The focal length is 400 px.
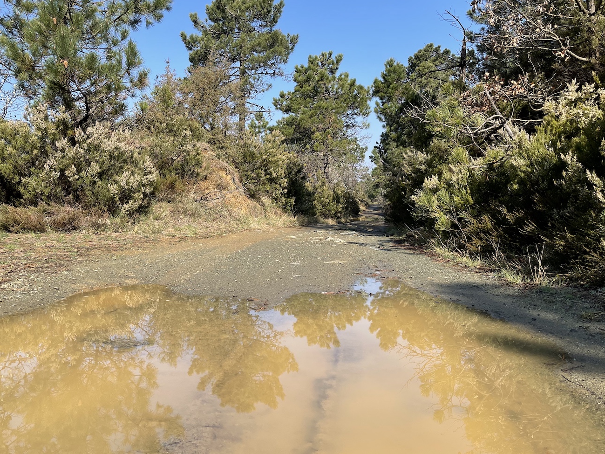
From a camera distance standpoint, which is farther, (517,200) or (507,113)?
(507,113)

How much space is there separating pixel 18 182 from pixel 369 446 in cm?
1182

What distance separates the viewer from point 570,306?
219 inches

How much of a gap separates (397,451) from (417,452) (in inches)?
5.0

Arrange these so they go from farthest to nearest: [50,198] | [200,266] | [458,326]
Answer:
[50,198] → [200,266] → [458,326]

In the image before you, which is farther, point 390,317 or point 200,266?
point 200,266

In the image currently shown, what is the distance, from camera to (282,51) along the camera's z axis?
2583cm

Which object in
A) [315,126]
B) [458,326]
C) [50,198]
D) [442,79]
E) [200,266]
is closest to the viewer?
[458,326]

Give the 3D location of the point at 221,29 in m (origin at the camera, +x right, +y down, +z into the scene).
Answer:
(-5.20, -12.61, 25.92)

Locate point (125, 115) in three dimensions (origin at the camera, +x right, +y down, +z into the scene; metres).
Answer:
(-6.07, -3.82, 13.70)

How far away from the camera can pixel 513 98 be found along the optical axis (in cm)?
1087

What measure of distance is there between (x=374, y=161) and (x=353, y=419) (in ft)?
142

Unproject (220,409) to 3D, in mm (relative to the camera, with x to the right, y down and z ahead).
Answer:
(-579, 1297, 2820)

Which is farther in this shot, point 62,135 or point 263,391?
point 62,135

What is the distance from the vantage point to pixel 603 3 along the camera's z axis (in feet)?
34.0

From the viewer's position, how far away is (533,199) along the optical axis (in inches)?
312

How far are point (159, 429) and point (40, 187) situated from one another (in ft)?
33.2

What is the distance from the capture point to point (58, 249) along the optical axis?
819 cm

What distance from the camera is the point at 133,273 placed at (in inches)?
267

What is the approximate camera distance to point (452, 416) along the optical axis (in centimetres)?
295

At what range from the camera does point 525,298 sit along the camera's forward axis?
6.10 m

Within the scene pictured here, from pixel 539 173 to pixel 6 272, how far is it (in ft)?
30.6

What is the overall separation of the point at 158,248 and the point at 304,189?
1624cm
